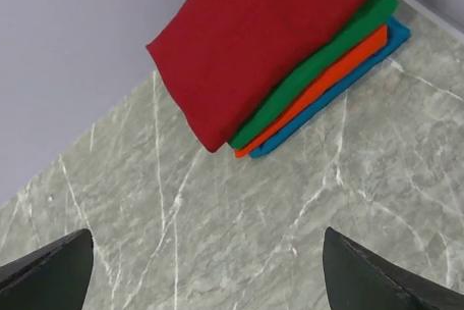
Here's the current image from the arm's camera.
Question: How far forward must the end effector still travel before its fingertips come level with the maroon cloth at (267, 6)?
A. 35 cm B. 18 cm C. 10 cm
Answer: A. 35 cm

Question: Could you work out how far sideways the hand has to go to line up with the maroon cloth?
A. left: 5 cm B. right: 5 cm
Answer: B. right: 5 cm

